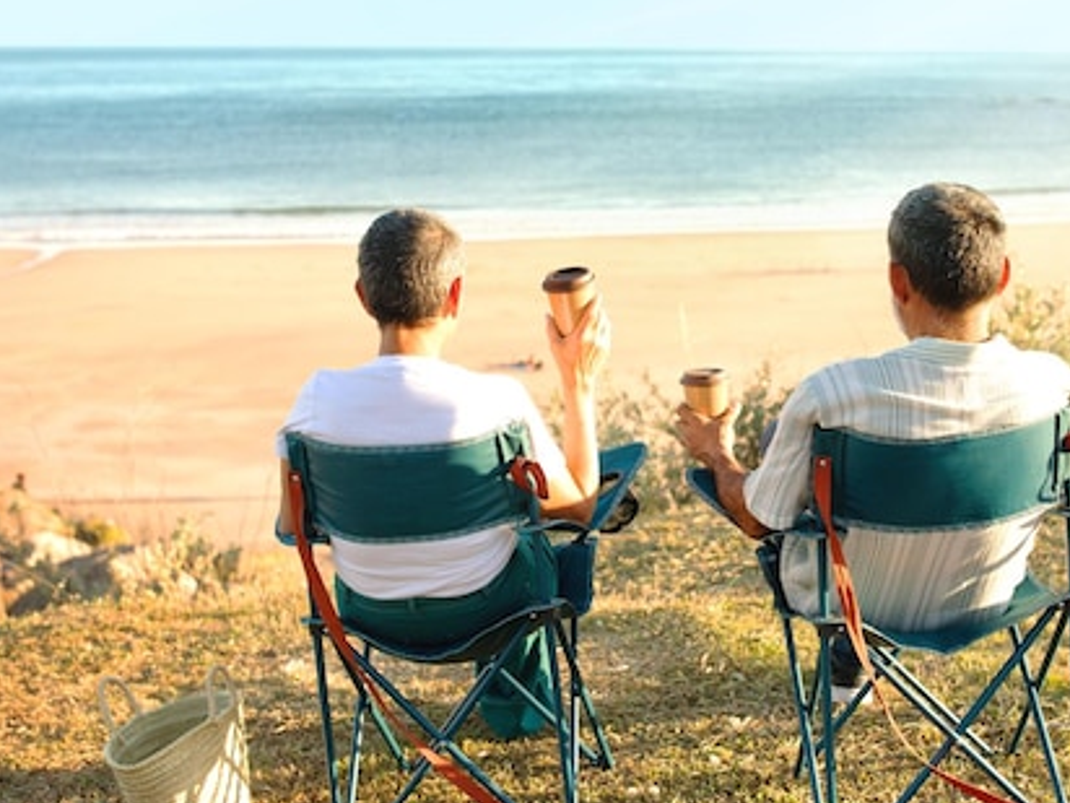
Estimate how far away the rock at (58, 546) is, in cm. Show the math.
Endpoints: (28, 548), (92, 548)
Real span ≈ 35.2 cm
Span in the image = 92 - 28 = 64 px
Focal length ≈ 1380 px
Distance = focal length × real span / span in the image = 1380 × 35.2 / 64 = 759.0 cm
